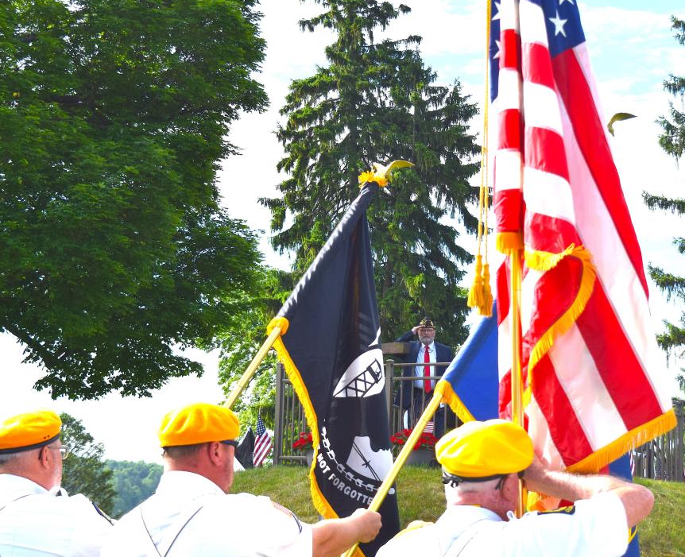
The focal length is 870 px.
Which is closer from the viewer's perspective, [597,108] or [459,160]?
[597,108]

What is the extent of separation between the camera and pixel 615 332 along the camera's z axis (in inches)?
154

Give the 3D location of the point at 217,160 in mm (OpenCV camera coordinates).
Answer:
(-3218, -3023, 22370)

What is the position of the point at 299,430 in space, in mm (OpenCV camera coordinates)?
(-707, 2521, 14538)

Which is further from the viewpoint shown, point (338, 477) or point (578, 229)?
point (338, 477)

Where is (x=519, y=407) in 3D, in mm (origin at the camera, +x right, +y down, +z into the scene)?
(760, 553, 3773)

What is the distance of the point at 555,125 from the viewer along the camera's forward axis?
4.16m

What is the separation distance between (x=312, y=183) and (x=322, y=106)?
8.72 ft

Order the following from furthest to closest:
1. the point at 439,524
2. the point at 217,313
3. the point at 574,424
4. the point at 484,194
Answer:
the point at 217,313 → the point at 484,194 → the point at 574,424 → the point at 439,524

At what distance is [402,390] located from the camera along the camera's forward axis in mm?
12992

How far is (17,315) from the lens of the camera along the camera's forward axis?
18452 millimetres

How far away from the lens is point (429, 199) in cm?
3021

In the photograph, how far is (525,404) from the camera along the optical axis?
160 inches

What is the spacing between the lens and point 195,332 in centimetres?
2072

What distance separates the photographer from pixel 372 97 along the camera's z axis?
30615 mm

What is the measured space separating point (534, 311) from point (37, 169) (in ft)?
50.2

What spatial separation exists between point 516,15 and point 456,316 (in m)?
25.4

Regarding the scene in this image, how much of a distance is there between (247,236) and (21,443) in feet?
60.3

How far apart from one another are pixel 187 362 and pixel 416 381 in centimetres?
897

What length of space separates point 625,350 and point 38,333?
54.3ft

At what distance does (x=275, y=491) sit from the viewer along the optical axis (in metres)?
12.4

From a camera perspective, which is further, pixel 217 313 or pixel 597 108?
pixel 217 313

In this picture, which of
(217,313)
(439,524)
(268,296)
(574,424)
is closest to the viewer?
(439,524)
